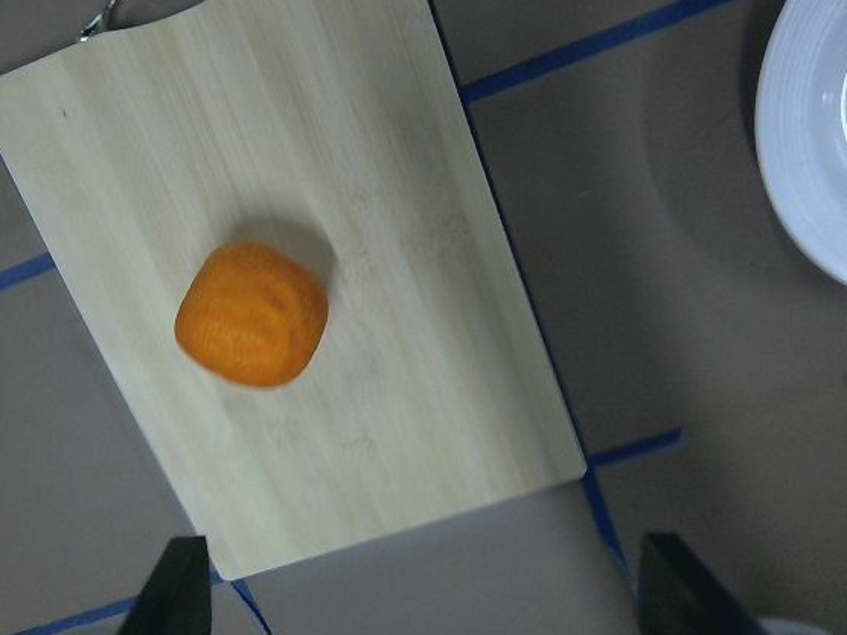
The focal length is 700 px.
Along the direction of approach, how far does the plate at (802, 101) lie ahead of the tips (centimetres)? 17.7 centimetres
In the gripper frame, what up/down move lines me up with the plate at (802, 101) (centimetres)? 13.2 centimetres up
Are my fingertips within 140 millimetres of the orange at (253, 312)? no
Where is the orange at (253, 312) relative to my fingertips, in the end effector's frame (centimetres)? 6.2 centimetres left, 3.6 centimetres up, 15.8 centimetres forward
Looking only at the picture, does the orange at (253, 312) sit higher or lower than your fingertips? higher
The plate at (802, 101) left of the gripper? no
